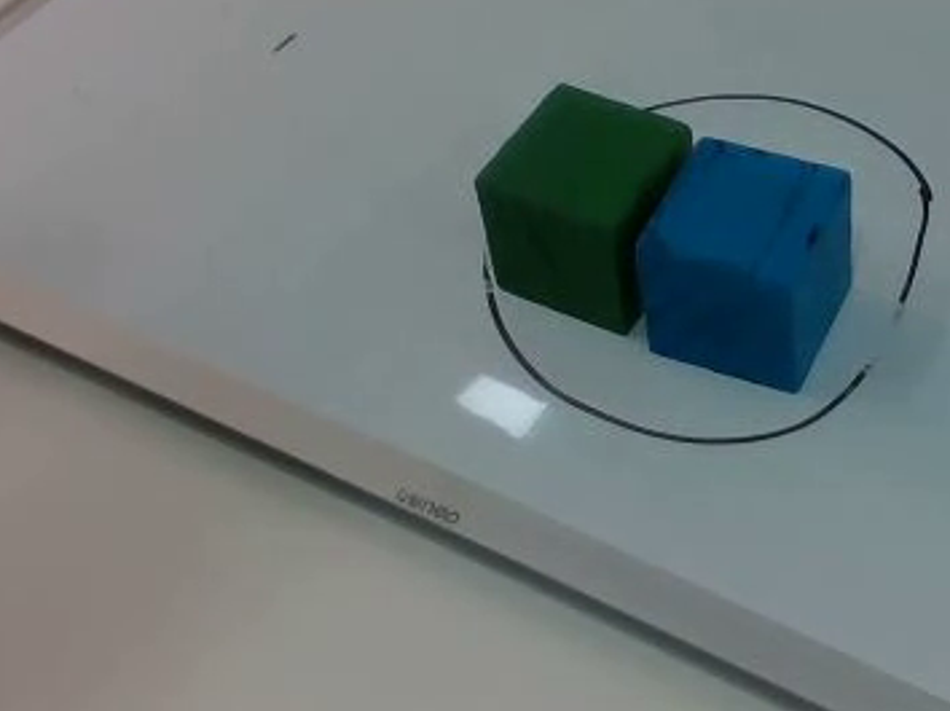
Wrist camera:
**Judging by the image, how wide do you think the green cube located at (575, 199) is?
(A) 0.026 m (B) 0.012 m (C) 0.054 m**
(C)

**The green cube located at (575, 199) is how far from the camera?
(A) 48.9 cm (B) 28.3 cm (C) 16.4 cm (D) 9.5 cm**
(A)

